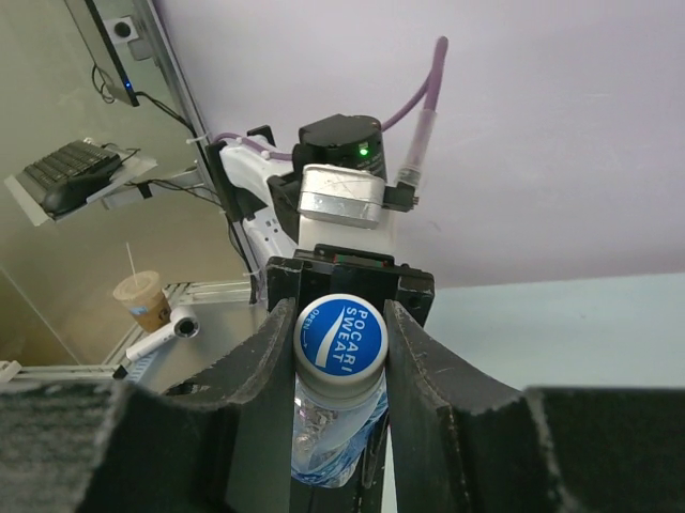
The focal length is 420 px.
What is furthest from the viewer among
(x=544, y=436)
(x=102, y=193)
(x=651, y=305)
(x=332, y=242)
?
(x=651, y=305)

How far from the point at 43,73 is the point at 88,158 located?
0.36 m

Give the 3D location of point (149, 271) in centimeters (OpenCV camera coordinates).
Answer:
(-43.3, 2.8, 91.2)

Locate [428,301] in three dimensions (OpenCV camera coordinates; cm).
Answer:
(4.9, 2.6, 25.2)

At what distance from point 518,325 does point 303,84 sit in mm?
573

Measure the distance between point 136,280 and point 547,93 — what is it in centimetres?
86.9

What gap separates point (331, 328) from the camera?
0.11 meters

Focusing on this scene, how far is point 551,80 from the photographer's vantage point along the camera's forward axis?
2.201ft

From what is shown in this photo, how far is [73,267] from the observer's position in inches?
52.89

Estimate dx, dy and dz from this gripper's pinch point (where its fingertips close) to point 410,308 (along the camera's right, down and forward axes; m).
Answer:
(0.039, 0.013, 0.105)

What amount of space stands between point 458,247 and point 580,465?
2.865 ft

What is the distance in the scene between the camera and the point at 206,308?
98.5 cm

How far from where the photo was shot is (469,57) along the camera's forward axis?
2.205 feet

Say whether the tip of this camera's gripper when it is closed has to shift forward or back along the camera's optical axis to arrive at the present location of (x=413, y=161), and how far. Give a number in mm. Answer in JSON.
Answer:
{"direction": "forward", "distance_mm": 94}

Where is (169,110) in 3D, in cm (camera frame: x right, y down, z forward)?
(-32.8, -27.5, 76.9)

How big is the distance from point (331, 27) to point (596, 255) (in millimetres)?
665

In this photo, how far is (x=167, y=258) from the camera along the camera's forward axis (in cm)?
102.9

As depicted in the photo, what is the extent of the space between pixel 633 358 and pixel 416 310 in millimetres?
563

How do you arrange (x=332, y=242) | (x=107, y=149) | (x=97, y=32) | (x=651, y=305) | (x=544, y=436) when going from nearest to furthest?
(x=544, y=436)
(x=332, y=242)
(x=97, y=32)
(x=651, y=305)
(x=107, y=149)

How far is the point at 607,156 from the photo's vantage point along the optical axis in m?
0.72

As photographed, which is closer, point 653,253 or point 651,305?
point 651,305

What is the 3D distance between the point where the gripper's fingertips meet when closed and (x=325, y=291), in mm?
120

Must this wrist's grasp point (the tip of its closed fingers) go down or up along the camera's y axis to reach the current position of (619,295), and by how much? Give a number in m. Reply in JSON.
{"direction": "down", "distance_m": 0.049}

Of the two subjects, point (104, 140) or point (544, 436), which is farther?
point (104, 140)

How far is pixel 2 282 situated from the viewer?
1.44m

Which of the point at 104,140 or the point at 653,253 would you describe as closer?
the point at 653,253

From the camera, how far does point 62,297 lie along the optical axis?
1.44 m
